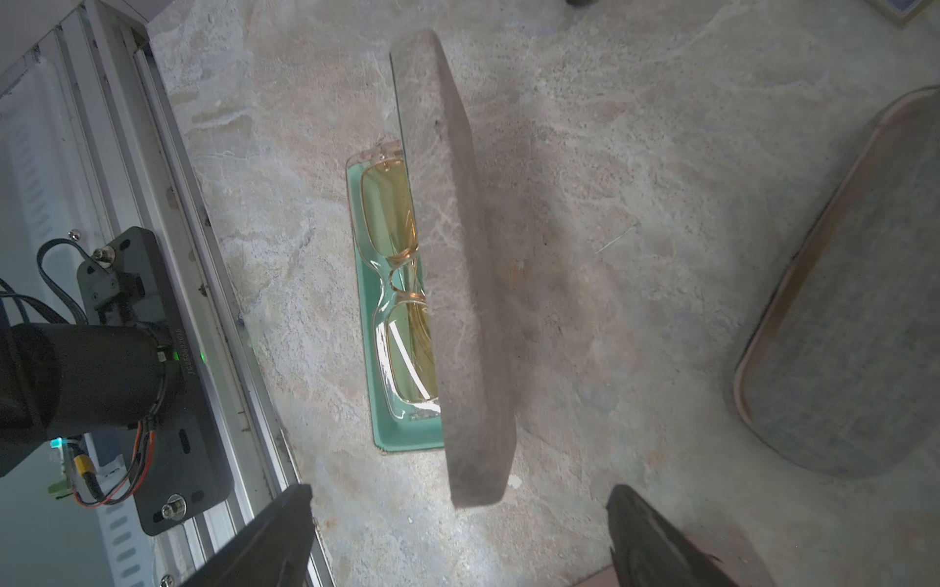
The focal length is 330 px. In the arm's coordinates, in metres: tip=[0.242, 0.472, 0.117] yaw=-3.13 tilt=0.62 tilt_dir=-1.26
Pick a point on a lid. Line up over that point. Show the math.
Lid: at (457, 285)
Spot straight below the gripper: (469, 476)
Gap right in the picture ~ -0.004 m
Gap up in the picture ~ 0.059 m
Picture right, in the arm's axes = (cos(yaw), sin(yaw)) = (cos(-3.13), sin(-3.13)) = (-1.000, -0.012)
Picture up, in the arm's axes = (-sin(yaw), cos(yaw)) = (0.012, -1.000)
Move = gap right * picture right + gap up * picture up = -0.004 * (-1.000, -0.012) + 0.059 * (0.012, -1.000) = (0.005, -0.059) m
Target = tip + move = (0.242, 0.472) + (0.005, -0.059) = (0.247, 0.413) m
Distance to move = sqrt(0.005**2 + (-0.059)**2) = 0.059 m
Already lined up (within 0.02 m)? 0.059 >= 0.02, so no
